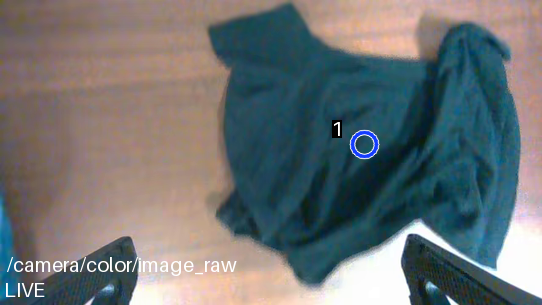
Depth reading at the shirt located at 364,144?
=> 399 mm
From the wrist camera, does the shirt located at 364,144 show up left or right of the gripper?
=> Right
